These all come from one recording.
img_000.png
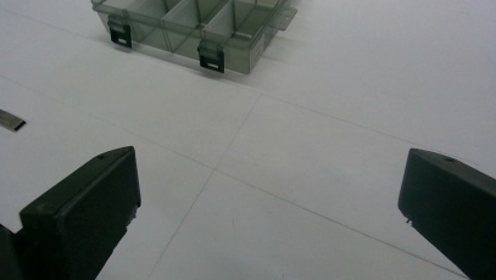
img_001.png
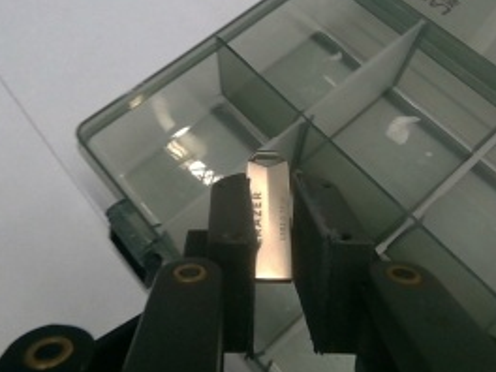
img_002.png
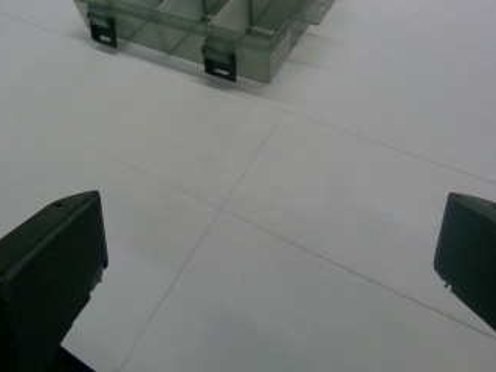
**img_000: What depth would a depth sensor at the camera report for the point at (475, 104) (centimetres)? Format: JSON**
{"estimate_cm": 25.3}

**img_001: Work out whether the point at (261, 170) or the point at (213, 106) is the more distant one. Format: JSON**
{"estimate": "point at (213, 106)"}

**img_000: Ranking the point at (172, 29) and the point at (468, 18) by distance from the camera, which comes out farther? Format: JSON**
{"estimate": "point at (468, 18)"}

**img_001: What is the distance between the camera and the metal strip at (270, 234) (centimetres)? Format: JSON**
{"estimate_cm": 9.2}

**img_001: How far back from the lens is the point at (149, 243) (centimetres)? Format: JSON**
{"estimate_cm": 13.4}

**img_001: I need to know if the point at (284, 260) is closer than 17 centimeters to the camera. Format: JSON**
{"estimate": true}

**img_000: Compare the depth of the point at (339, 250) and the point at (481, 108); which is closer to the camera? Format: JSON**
{"estimate": "point at (339, 250)"}

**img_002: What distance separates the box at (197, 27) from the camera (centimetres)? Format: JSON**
{"estimate_cm": 24.4}

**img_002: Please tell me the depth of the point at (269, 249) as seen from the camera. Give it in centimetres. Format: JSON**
{"estimate_cm": 19.9}

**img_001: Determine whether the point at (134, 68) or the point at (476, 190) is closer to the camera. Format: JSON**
{"estimate": "point at (476, 190)"}

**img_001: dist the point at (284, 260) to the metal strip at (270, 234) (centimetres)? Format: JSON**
{"estimate_cm": 0.7}

